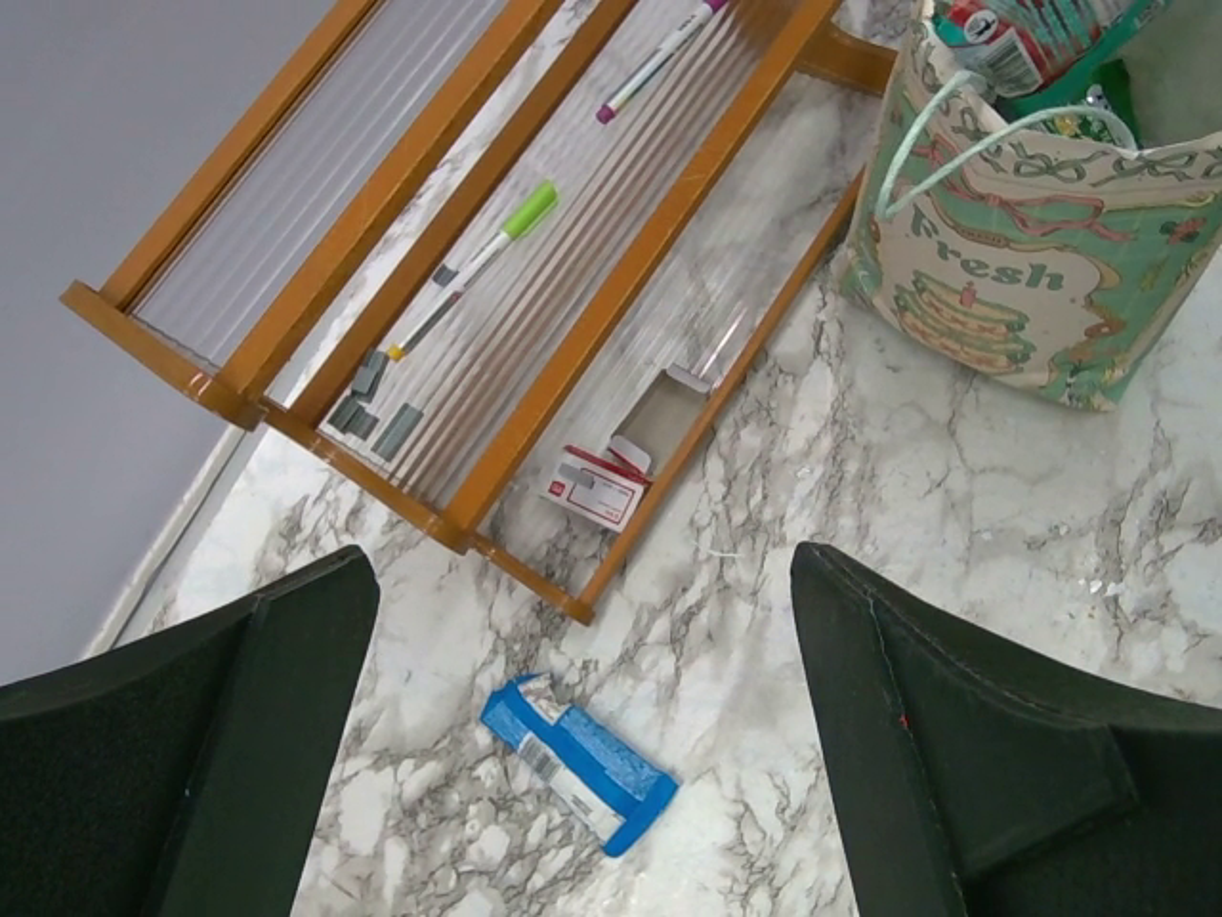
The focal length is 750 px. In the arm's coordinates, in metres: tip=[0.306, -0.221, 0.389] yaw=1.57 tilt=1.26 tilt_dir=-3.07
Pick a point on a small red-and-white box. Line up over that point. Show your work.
Small red-and-white box: pixel (596, 488)
Spot straight below the gripper: (738, 702)
Gap right in the picture ≈ -0.086 m
Gap up in the picture ≈ 0.145 m
Picture right, in the arm's axes = (cos(yaw), sin(yaw)) = (cos(1.57), sin(1.57)) = (0.001, 1.000)
Picture up, in the arm's axes = (-sin(yaw), cos(yaw)) = (-1.000, 0.001)
Move = gap right * picture right + gap up * picture up = -0.086 * (0.001, 1.000) + 0.145 * (-1.000, 0.001) = (-0.145, -0.086) m
Target = tip + move = (0.306, -0.221) + (-0.145, -0.086) = (0.161, -0.307) m
Distance to move = sqrt((-0.145)^2 + (-0.086)^2) = 0.169 m
Already lined up (within 0.02 m)? 0.169 >= 0.02, so no
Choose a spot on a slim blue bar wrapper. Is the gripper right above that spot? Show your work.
Slim blue bar wrapper: pixel (577, 761)
Spot straight below the gripper: (738, 702)
Gap right in the picture ≈ -0.103 m
Gap up in the picture ≈ -0.035 m
Picture right, in the arm's axes = (cos(yaw), sin(yaw)) = (cos(1.57), sin(1.57)) = (0.001, 1.000)
Picture up, in the arm's axes = (-sin(yaw), cos(yaw)) = (-1.000, 0.001)
Move = gap right * picture right + gap up * picture up = -0.103 * (0.001, 1.000) + (-0.035) * (-1.000, 0.001) = (0.035, -0.103) m
Target = tip + move = (0.306, -0.221) + (0.035, -0.103) = (0.341, -0.324) m
Distance to move = sqrt(0.035^2 + (-0.103)^2) = 0.109 m
Lined up (within 0.02 m)? 0.109 >= 0.02, so no
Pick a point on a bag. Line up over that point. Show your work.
Bag: pixel (1012, 249)
Spot straight below the gripper: (738, 702)
Gap right in the picture ≈ 0.159 m
Gap up in the picture ≈ 0.186 m
Picture right, in the arm's axes = (cos(yaw), sin(yaw)) = (cos(1.57), sin(1.57)) = (0.001, 1.000)
Picture up, in the arm's axes = (-sin(yaw), cos(yaw)) = (-1.000, 0.001)
Move = gap right * picture right + gap up * picture up = 0.159 * (0.001, 1.000) + 0.186 * (-1.000, 0.001) = (-0.186, 0.159) m
Target = tip + move = (0.306, -0.221) + (-0.186, 0.159) = (0.120, -0.062) m
Distance to move = sqrt((-0.186)^2 + 0.159^2) = 0.245 m
Already lined up (within 0.02 m)? 0.245 >= 0.02, so no
